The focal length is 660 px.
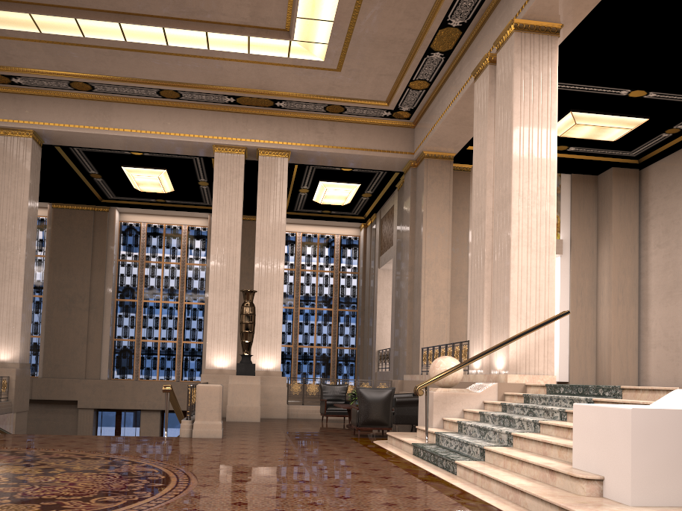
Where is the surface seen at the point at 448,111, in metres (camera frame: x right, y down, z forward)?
(2.16, -2.87, 13.74)

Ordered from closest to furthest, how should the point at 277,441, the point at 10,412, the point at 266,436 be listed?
1. the point at 277,441
2. the point at 266,436
3. the point at 10,412

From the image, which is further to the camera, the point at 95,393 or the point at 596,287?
the point at 95,393

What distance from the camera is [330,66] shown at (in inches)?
553

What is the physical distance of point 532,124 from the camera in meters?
10.1

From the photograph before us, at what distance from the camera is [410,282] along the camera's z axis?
52.6 ft

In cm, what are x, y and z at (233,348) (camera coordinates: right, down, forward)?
(-249, 216, 1515)

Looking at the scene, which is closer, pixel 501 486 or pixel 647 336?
pixel 501 486

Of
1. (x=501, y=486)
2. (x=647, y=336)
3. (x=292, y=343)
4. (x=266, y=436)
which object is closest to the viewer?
(x=501, y=486)

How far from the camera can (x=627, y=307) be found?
1596cm

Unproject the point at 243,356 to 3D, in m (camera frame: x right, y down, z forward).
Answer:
(-2.07, 2.14, 13.84)

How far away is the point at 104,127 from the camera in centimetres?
1549

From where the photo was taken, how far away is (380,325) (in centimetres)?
2058

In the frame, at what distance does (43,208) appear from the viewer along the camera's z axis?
2229 cm

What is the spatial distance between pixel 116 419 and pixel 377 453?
49.4 feet

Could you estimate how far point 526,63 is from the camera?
402 inches

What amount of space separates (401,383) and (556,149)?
720cm

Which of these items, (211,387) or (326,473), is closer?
(326,473)

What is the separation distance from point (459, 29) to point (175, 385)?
551 inches

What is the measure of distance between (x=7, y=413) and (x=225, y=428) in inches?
215

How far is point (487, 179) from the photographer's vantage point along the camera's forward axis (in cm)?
1093

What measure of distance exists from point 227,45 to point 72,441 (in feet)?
26.7

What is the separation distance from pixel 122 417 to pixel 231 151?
1019 centimetres
